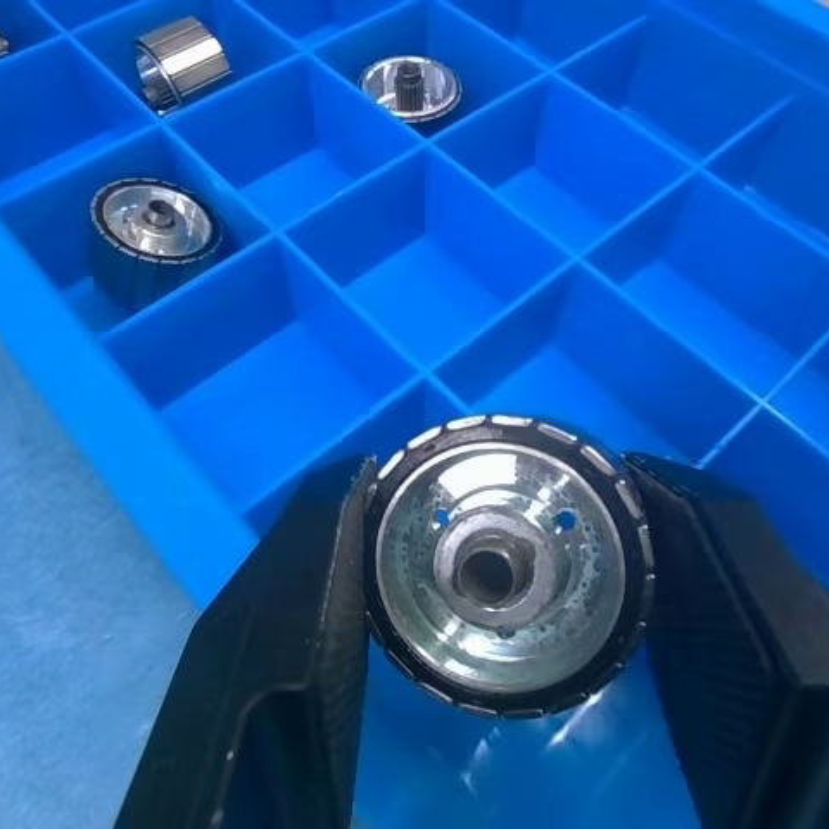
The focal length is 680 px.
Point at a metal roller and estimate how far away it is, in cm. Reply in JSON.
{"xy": [180, 59], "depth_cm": 20.9}
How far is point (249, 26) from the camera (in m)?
0.221
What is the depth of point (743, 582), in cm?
6.2
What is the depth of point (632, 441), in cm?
17.7
